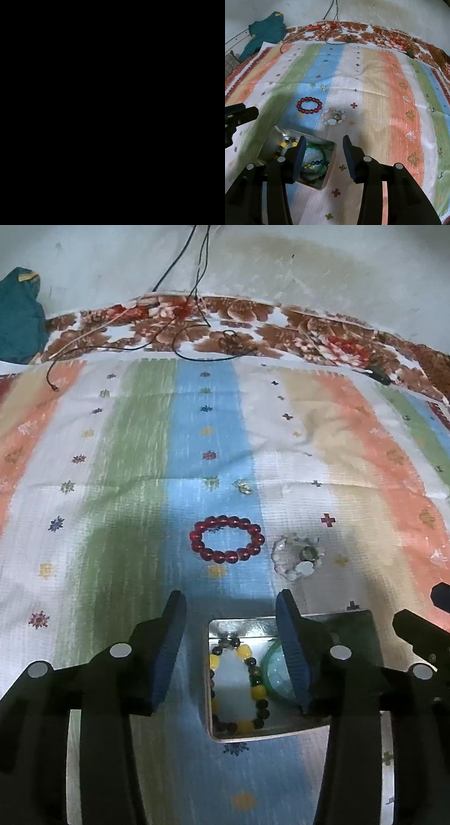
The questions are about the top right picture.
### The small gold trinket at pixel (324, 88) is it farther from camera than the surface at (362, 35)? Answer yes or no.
no

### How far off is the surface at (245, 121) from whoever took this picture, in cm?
~9.8 cm

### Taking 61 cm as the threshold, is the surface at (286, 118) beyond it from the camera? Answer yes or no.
no

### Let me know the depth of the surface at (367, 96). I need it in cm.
~32.5 cm

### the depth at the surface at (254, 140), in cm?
~23.5 cm

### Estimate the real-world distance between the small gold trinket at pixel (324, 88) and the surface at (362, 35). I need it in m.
~0.581 m

